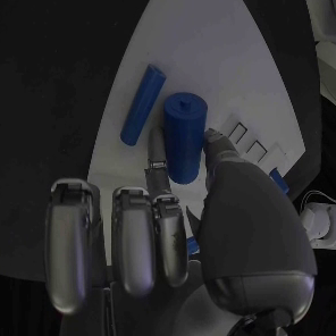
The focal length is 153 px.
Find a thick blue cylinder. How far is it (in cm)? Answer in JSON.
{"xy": [183, 135], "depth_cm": 10.9}
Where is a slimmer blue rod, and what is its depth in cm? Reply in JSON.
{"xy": [141, 106], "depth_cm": 10.1}
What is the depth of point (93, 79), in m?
0.09
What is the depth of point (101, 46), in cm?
7.7
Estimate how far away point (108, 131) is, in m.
0.11
